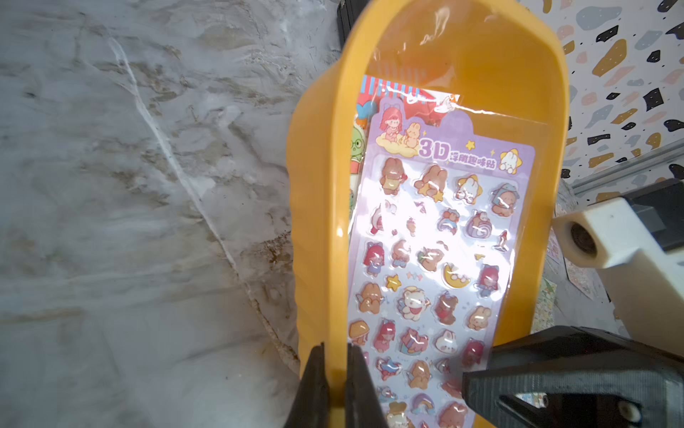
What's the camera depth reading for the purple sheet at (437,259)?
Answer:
approximately 0.136 m
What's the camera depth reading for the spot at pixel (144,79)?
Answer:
approximately 0.192 m
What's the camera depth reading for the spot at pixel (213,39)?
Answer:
approximately 0.237 m
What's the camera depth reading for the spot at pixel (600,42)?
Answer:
approximately 0.449 m
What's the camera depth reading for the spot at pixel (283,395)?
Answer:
approximately 0.171 m
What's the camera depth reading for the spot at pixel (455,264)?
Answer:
approximately 0.138 m
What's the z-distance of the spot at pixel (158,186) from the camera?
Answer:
approximately 0.173 m
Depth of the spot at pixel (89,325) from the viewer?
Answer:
approximately 0.135 m
